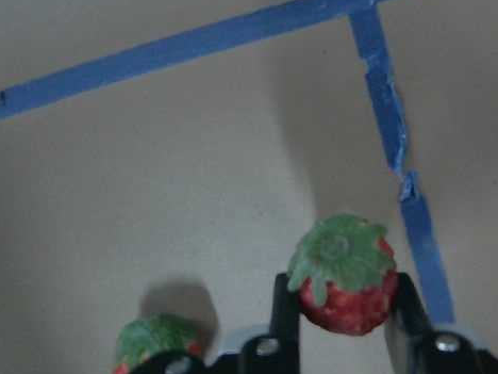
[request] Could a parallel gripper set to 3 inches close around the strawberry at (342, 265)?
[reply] Yes
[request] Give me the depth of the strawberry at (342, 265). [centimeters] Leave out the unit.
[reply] 13.2
